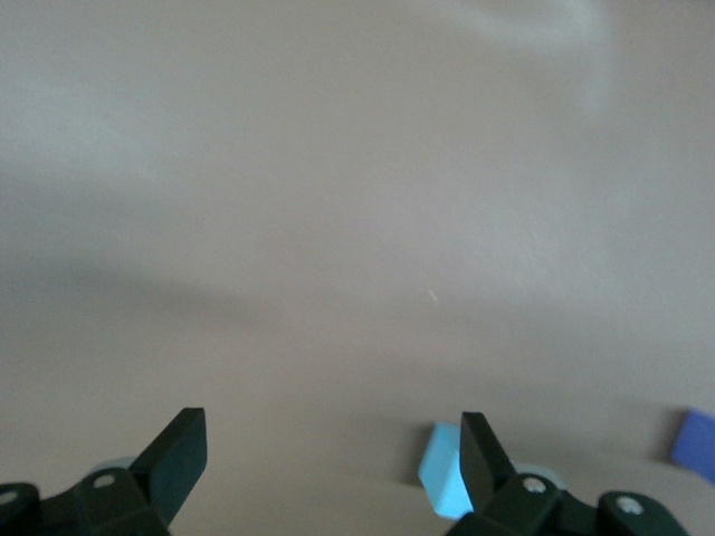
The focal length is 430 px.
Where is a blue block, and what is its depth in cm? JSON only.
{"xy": [694, 451], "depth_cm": 46.2}
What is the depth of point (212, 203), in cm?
37.7
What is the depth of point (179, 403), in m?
0.386
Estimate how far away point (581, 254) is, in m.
0.429
